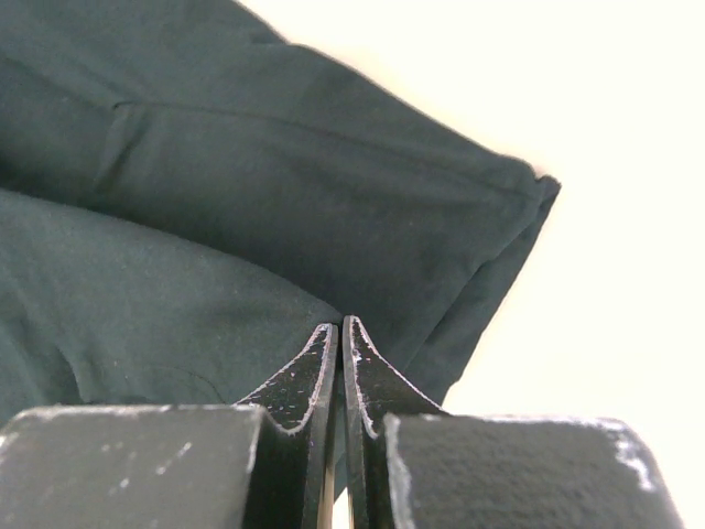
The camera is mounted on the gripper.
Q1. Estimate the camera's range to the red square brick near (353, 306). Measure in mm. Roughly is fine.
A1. not found

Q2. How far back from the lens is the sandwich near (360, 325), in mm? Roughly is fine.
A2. no sandwich visible

